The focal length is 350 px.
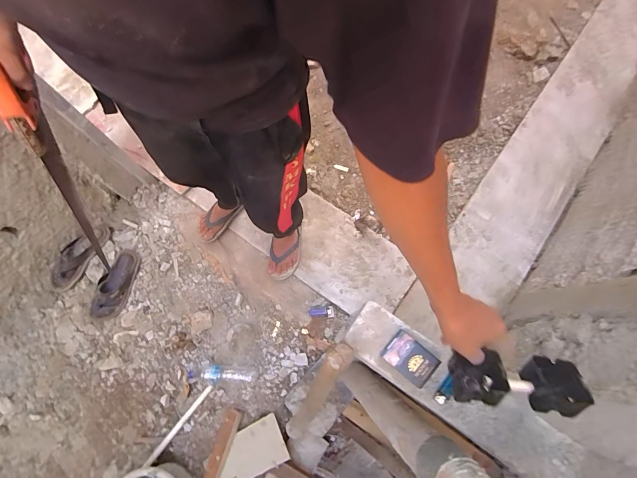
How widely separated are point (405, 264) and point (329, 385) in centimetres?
66.2

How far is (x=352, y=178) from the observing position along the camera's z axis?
1373 mm

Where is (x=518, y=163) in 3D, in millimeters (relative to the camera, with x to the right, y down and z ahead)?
(754, -285, 1319)

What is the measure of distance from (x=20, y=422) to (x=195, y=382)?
591mm

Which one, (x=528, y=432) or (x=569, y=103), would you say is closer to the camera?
(x=528, y=432)

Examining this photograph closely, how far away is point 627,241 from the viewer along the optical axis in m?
0.84

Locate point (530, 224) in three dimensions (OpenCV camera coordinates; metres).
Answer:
(0.757, -0.053, 1.248)

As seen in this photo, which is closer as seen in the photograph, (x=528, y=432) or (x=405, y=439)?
(x=528, y=432)

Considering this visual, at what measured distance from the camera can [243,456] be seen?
1.11 metres

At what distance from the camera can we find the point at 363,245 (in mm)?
1262

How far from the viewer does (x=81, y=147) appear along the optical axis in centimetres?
105.1

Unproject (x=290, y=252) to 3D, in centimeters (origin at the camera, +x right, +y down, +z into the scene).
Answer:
(-10.0, 4.8, 126.0)

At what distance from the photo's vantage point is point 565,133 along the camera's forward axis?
1.32 meters

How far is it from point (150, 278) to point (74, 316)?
11.24 inches

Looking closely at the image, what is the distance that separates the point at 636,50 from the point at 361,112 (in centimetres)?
178.3

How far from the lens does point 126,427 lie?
118.6cm

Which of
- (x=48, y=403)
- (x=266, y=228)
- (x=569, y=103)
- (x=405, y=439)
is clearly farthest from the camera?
(x=569, y=103)

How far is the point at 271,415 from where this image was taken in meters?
1.14

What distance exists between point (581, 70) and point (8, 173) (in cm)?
196.0

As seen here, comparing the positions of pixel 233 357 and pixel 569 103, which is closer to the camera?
pixel 233 357

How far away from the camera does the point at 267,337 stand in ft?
4.11

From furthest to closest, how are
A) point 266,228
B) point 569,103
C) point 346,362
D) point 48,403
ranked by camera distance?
point 569,103 → point 48,403 → point 266,228 → point 346,362

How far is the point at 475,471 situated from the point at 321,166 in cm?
109.9
